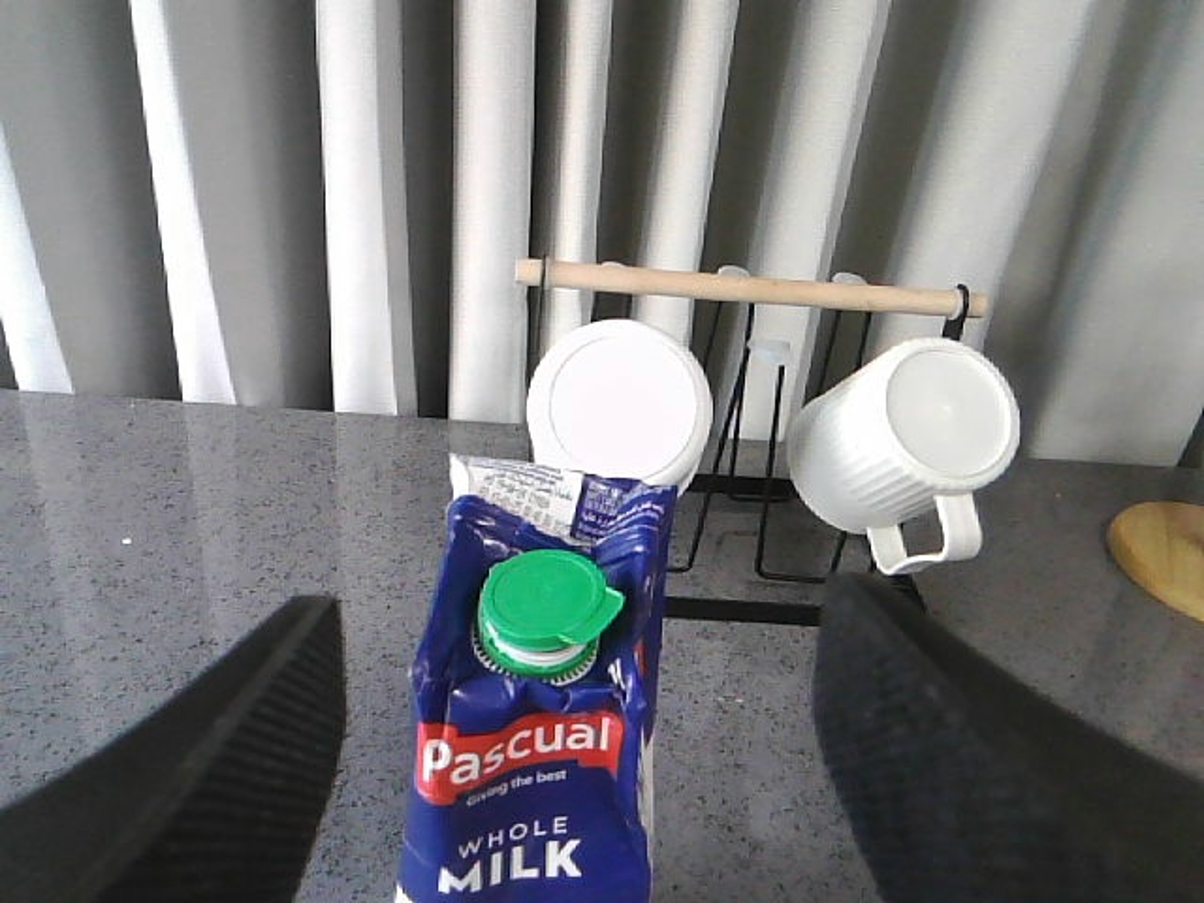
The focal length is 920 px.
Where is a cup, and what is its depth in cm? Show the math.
Position in the image: (900, 443)
Edges: (828, 521), (1013, 398)
Size in the image = √((1013 − 828)² + (521 − 398)²) = 222 px
Physical size ≈ 11.0 cm
Distance = focal length × physical size ÷ size in the image = 920 × 11.0 ÷ 222 = 45.6 cm
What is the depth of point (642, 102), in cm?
55.9
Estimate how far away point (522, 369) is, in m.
0.649
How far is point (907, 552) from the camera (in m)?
0.488
